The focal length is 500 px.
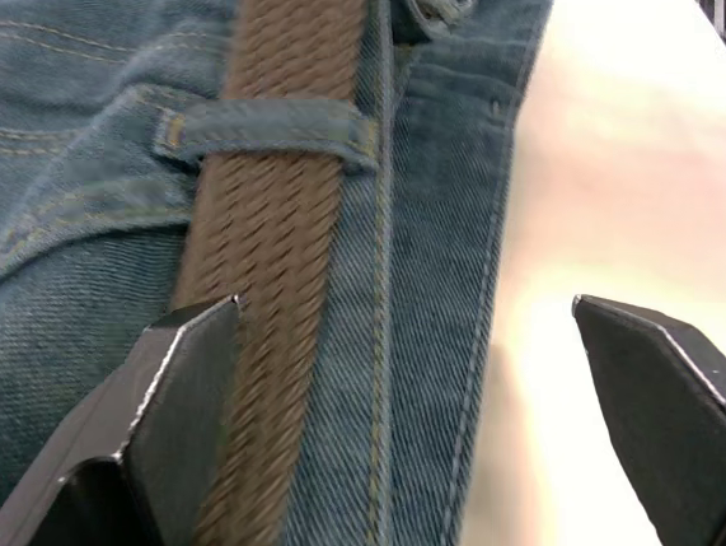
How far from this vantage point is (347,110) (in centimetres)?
12.0

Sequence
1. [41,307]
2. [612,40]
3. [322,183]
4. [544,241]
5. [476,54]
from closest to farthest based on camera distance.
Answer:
[41,307] < [322,183] < [544,241] < [476,54] < [612,40]

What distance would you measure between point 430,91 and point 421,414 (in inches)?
4.27

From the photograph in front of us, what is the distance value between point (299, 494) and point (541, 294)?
83 mm

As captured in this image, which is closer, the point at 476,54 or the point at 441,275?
the point at 441,275

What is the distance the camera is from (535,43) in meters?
0.18

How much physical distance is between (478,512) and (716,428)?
0.05m

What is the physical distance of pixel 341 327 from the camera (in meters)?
0.10

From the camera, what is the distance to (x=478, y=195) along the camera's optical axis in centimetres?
14.4

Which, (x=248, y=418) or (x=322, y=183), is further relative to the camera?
(x=322, y=183)

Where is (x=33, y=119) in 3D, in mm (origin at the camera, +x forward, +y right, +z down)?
(131, -86, -40)

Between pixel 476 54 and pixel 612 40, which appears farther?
pixel 612 40

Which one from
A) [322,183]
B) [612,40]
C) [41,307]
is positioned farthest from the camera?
[612,40]

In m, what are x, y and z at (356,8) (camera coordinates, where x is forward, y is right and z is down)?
(0.133, -0.002, -0.070)

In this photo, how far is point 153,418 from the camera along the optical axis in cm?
6.3

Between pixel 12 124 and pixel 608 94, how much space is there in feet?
0.67

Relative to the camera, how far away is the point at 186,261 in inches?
4.11

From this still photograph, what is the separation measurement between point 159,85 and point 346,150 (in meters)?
0.05

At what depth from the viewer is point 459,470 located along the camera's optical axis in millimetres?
102

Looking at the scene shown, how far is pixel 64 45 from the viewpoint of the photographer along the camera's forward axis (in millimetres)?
146

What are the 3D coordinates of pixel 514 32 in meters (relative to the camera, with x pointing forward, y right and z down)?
(0.188, 0.057, -0.091)

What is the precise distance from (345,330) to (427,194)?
2.18 inches

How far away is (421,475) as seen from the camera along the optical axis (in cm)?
10.0
